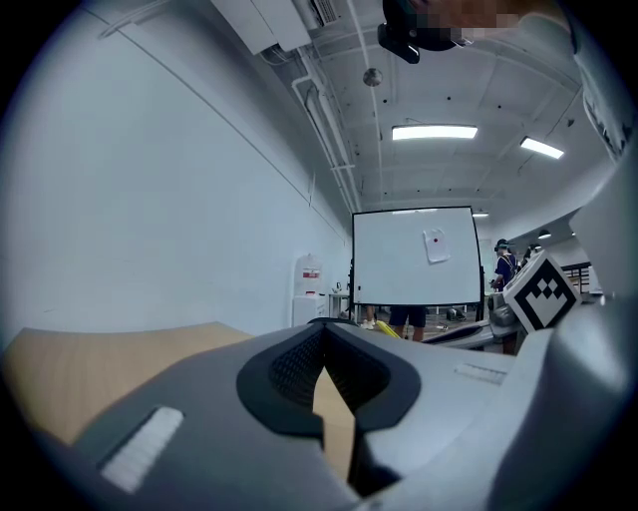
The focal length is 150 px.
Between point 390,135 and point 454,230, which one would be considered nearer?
point 454,230

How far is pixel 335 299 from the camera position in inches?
117.24

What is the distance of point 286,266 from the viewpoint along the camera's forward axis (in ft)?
4.929

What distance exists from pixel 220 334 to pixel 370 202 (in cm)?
464.2

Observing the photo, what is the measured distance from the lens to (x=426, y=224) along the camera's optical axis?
3.665 ft

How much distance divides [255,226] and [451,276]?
160.5 cm

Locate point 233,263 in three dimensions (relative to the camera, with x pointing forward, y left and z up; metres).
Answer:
(0.915, 0.579, -0.072)

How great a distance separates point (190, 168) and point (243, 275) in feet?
2.473

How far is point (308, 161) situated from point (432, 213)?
1756mm

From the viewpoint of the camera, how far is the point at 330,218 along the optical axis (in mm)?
2830

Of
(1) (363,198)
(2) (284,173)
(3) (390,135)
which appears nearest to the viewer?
(2) (284,173)

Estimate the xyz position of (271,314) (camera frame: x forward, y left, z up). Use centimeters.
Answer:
(125.1, 44.1, -55.2)

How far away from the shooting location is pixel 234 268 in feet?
3.025

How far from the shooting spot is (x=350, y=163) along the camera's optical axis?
1.951 metres

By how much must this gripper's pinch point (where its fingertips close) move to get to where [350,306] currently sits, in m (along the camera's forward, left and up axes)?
(1.165, -0.252, -0.423)

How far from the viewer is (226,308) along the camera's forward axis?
840mm

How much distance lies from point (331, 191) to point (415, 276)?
2.466 meters

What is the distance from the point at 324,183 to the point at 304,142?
0.846 metres

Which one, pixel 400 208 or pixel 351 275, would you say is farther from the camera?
pixel 400 208

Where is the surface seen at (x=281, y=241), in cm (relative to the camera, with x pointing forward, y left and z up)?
(143.1, 38.3, 11.8)

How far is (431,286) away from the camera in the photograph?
1034 mm

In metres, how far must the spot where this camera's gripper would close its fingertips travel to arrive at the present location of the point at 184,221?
0.891

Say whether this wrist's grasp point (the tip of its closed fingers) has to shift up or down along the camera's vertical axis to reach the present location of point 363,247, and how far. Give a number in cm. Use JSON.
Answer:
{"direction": "up", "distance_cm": 10.8}

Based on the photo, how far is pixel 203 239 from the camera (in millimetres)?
715

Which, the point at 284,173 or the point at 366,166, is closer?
the point at 284,173

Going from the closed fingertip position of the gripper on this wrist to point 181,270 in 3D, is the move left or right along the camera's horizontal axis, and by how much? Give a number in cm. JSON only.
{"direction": "left", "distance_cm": 70.7}

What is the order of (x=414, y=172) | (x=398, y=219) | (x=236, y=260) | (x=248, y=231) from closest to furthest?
(x=236, y=260), (x=248, y=231), (x=398, y=219), (x=414, y=172)
